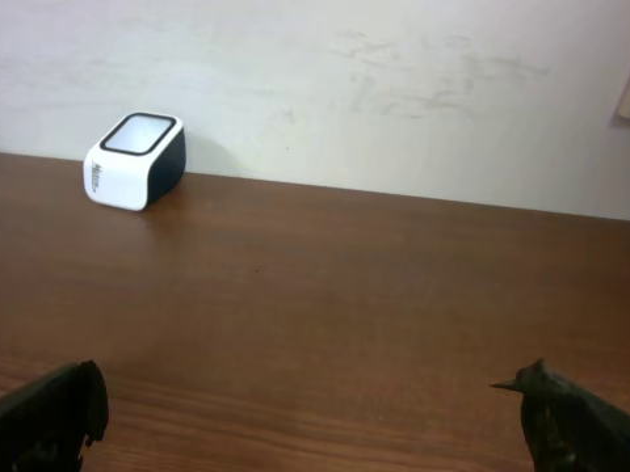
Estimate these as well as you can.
From the camera's point of view, is pixel [155, 197] more than 300 mm away? Return a boolean. True
How far does pixel [243, 393] sit from pixel [400, 189] (mm)? Leave out the unit. 409
Does the gap between the lens and pixel [400, 189] exceed 500 mm? Return a boolean. True
How much is the distance from pixel [407, 407] to pixel [218, 239] (mm)? Leave out the unit. 272
Is the separation between pixel [326, 199] and the camera under 240 mm? Return a boolean. False
Distance from camera to pixel [218, 239] minus distance to pixel [243, 393]: what is it (mm)? Leave out the unit. 179
how far is pixel [557, 430] from pixel [155, 197] in real life
I need it in mm. Leave out the unit. 517
Determine whether pixel [557, 430] or pixel [407, 407] is closer to the camera. pixel [557, 430]
